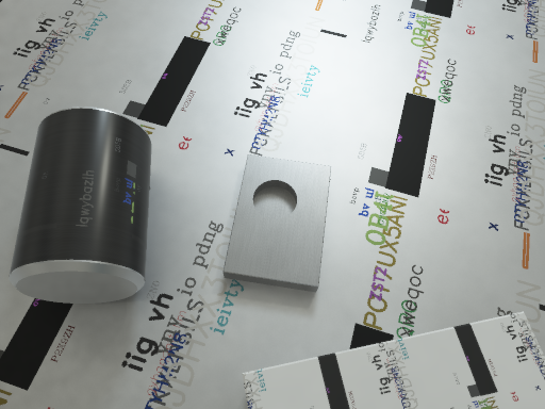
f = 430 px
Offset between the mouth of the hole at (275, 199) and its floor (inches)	0.4
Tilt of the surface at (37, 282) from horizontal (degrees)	90
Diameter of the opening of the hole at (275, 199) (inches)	1.3
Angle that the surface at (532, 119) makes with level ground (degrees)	0
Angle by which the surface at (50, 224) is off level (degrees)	9
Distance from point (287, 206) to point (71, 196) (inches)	5.8
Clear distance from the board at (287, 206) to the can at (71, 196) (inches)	2.0
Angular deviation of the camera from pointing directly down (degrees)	27
